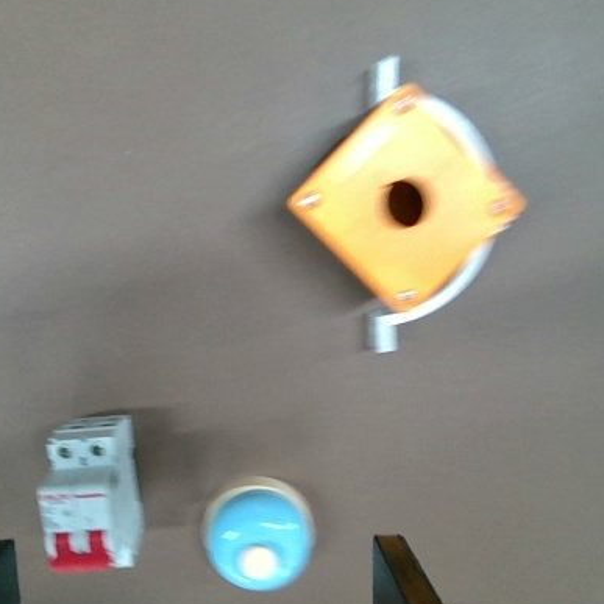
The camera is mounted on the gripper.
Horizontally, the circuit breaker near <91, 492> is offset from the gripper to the left.
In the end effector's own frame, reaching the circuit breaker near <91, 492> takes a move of 6.0 cm left, 3.9 cm down and 13.7 cm forward.
